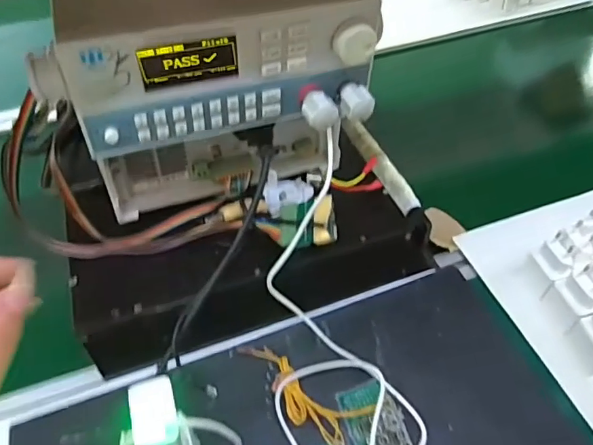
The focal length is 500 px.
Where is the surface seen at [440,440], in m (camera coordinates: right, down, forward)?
(0.120, 0.181, 0.430)

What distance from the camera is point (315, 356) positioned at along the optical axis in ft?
1.571

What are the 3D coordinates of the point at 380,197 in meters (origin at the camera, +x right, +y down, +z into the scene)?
(0.082, -0.025, 0.486)

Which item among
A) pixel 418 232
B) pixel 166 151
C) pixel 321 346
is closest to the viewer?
pixel 166 151

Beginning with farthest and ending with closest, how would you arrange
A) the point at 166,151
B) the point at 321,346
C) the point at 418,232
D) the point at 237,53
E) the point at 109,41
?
1. the point at 418,232
2. the point at 321,346
3. the point at 166,151
4. the point at 237,53
5. the point at 109,41

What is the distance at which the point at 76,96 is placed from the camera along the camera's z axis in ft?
1.006

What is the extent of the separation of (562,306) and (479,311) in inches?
3.17

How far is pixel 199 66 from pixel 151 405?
21.9 cm

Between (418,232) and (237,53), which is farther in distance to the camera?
(418,232)

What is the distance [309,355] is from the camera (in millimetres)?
479

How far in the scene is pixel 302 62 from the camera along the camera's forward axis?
34.3 cm

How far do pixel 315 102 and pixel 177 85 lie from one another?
96 mm

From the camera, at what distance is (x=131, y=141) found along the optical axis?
1.121 ft

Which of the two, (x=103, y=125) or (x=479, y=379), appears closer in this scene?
(x=103, y=125)

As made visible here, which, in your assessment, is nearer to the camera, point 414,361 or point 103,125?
point 103,125

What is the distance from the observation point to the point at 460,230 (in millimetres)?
583

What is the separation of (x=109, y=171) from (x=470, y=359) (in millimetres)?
363

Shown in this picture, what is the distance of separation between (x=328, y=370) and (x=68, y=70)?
0.323 meters

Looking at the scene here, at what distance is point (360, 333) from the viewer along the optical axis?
0.489m

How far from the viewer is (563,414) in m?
0.446

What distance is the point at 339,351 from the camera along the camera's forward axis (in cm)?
47.0

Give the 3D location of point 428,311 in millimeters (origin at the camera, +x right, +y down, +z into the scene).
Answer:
(130, 87, 500)

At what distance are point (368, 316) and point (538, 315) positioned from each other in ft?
0.579
